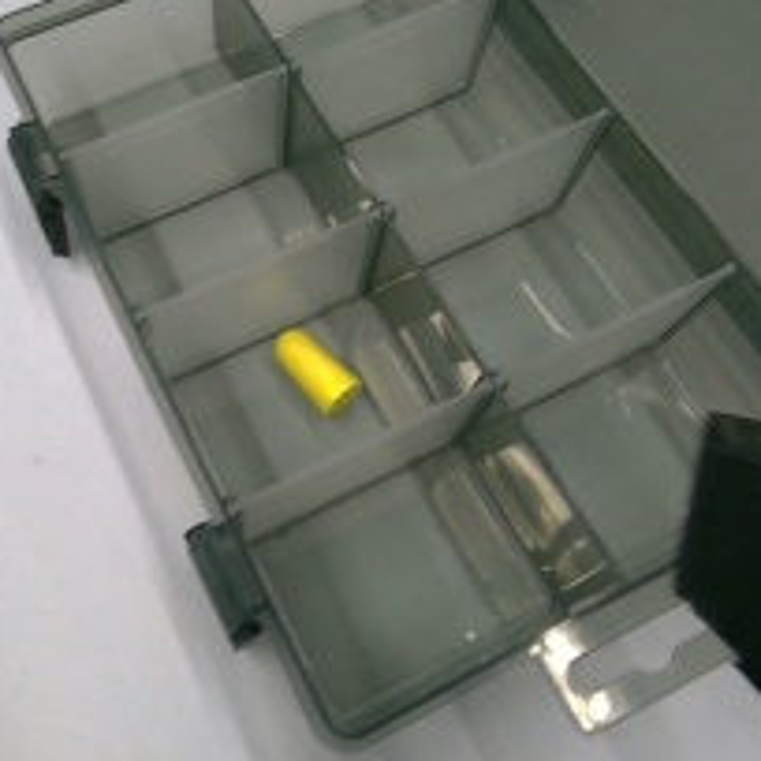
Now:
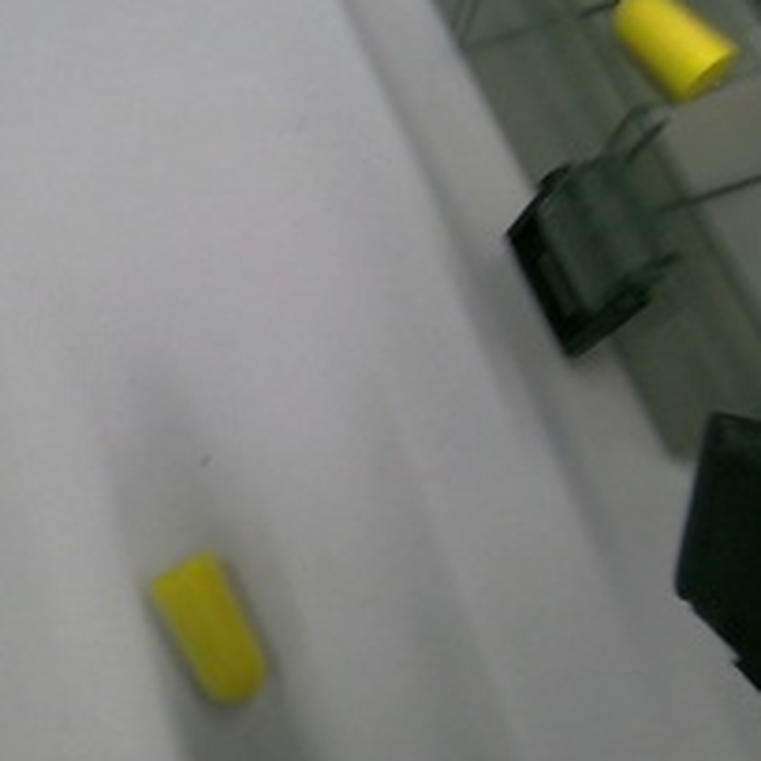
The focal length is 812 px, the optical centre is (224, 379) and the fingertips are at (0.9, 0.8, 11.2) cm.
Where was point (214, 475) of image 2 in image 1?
out of view
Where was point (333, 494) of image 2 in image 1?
out of view
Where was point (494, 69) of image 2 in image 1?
[174, 413]
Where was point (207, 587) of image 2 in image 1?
out of view
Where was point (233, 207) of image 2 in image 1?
out of view
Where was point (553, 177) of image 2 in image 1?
[196, 529]
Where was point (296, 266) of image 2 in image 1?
[34, 586]
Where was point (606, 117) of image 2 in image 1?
[215, 490]
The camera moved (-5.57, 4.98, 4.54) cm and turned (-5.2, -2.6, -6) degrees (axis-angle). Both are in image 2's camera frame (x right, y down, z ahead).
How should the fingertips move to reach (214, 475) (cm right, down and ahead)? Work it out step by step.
Same point in image 1: out of view, so can't triangulate
Depth by eye ≈ 14.9 cm
Right of the camera = (x − centre x) × depth / focal length = (214 − 224) × 14.9 / 812 = -0.2 cm
Down from the camera = (y − centre y) × depth / focal length = (475 − 379) × 14.9 / 812 = 1.8 cm
From the fingertips = (right, down, depth) − fingertips = (-0.2, 1.8, 14.9) − (0.9, 0.8, 11.2) = (-1.1, 1.0, 3.7) cm
Between the fingers? no
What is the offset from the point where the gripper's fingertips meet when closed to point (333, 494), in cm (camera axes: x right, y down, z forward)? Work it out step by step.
Same point in image 1: out of view, so can't triangulate
Depth by eye ≈ 14.7 cm
Right of the camera = (x − centre x) × depth / focal length = (333 − 224) × 14.7 / 812 = 2.0 cm
Down from the camera = (y − centre y) × depth / focal length = (494 − 379) × 14.7 / 812 = 2.1 cm
From the fingertips = (right, down, depth) − fingertips = (2.0, 2.1, 14.7) − (0.9, 0.8, 11.2) = (1.1, 1.3, 3.5) cm
Between the fingers? no
